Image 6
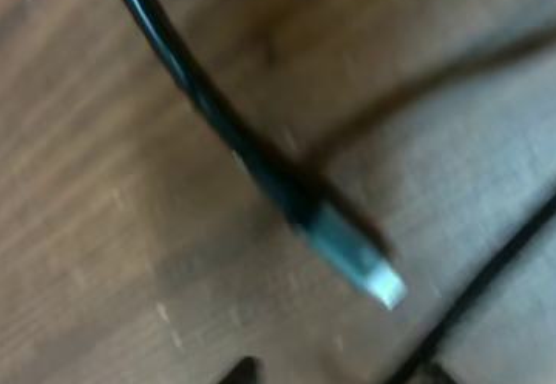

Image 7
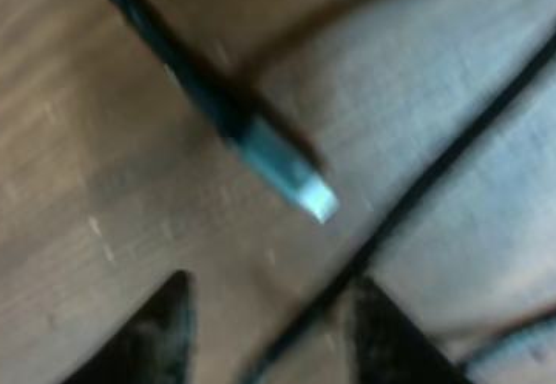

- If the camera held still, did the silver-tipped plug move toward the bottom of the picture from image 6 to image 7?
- No
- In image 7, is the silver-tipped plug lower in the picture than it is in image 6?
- No
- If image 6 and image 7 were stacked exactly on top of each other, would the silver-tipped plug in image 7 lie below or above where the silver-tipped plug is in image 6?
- Above
